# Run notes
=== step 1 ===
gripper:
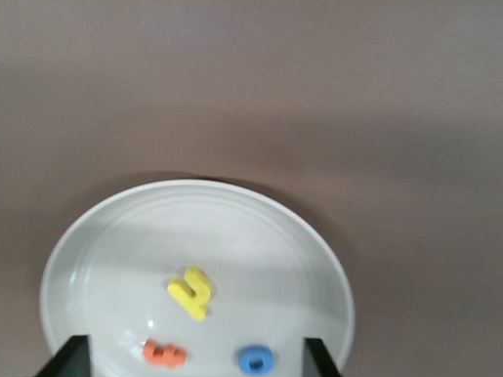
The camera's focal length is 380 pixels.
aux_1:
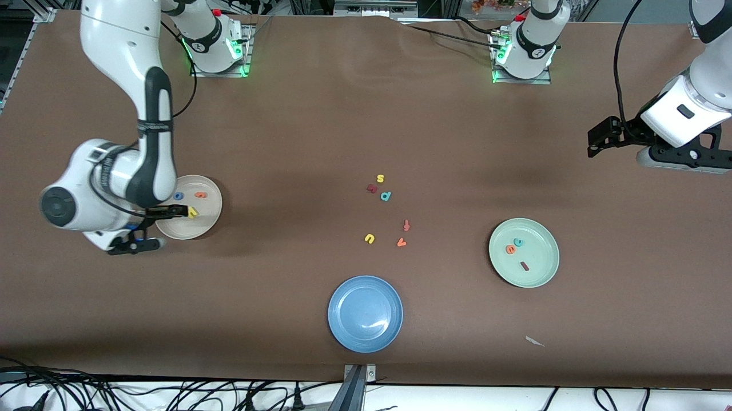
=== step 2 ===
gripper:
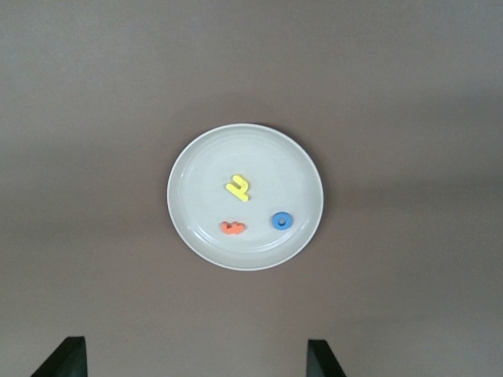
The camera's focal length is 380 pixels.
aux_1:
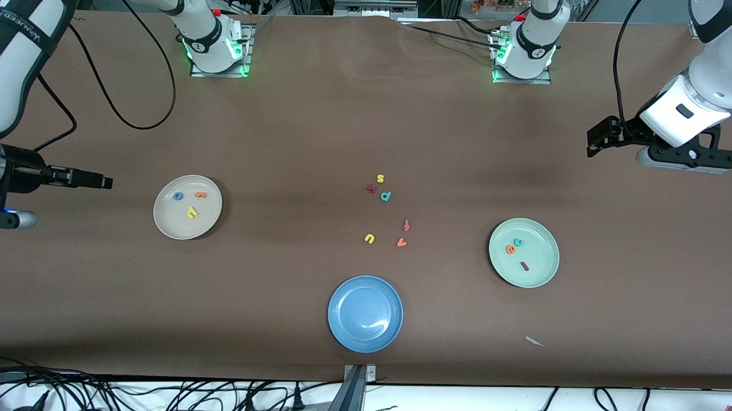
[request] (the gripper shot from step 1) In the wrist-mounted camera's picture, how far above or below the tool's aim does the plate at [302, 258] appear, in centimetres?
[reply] That's 2.1 centimetres up, gripper frame.
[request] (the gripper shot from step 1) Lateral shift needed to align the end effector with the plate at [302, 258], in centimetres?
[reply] Looks like 6.0 centimetres to the right.
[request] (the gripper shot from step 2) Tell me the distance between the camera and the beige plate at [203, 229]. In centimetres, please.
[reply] Depth: 52.3 centimetres.
